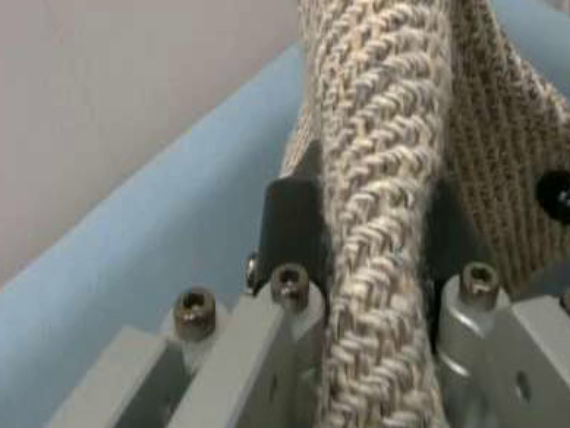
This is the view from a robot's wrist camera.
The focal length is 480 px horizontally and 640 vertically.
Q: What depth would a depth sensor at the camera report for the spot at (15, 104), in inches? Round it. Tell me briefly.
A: Around 24 in.
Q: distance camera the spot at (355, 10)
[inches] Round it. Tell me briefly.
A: Somewhere near 4 in.
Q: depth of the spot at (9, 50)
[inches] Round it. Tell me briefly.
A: The camera is 23 in from the spot at (9, 50).
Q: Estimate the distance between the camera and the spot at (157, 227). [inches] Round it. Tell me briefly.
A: It's 25 in away.
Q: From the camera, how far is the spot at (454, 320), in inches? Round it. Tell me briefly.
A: It's roughly 4 in from the lens.
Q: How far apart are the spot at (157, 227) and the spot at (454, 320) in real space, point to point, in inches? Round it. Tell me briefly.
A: It's about 23 in.
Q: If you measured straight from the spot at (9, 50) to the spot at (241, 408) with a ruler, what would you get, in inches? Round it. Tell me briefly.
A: Estimated: 25 in.
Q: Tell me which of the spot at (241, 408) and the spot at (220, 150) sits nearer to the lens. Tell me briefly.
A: The closer one is the spot at (241, 408).
